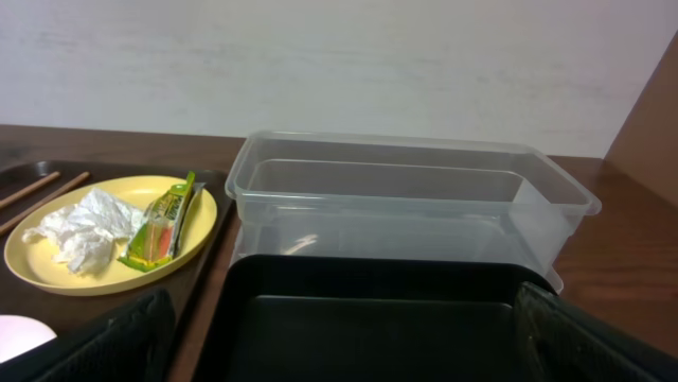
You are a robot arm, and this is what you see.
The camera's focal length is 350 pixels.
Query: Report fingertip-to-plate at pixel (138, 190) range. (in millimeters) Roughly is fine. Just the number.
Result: 398
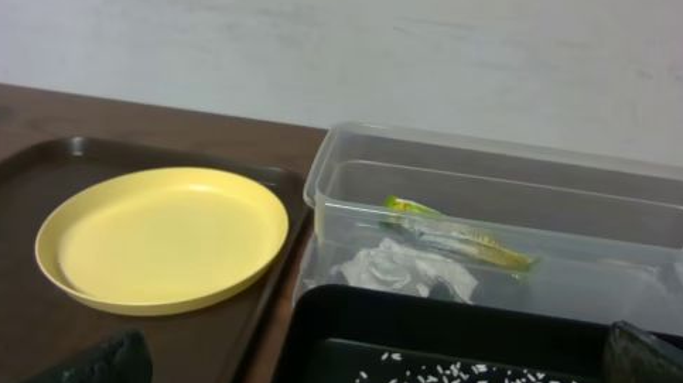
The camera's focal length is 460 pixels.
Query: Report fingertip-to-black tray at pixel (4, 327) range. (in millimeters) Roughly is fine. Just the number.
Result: 306
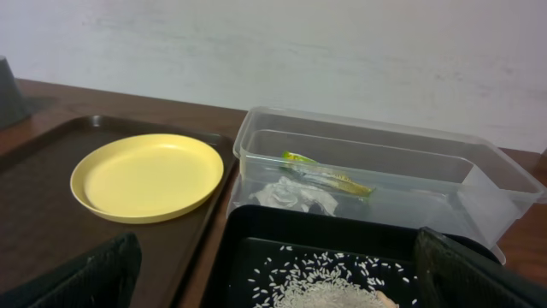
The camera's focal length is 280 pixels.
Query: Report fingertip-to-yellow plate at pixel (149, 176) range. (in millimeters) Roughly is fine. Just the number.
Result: 328
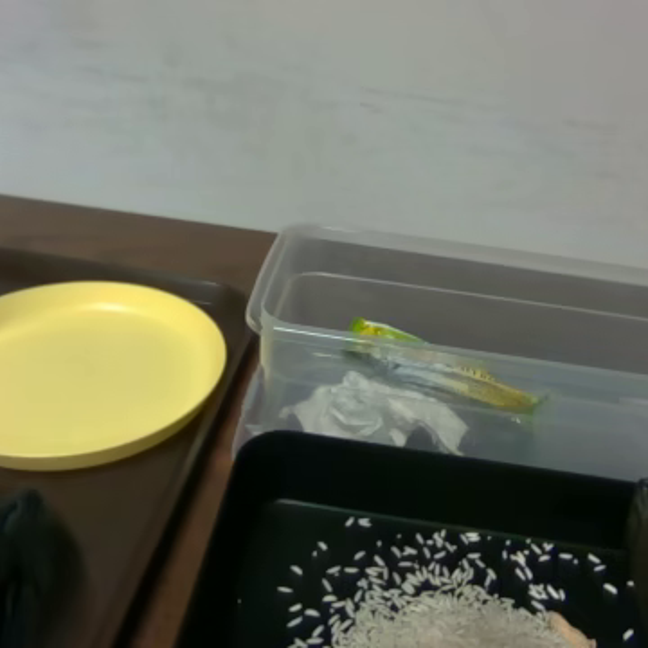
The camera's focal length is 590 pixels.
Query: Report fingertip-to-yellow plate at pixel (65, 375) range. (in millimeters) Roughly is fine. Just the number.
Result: 323
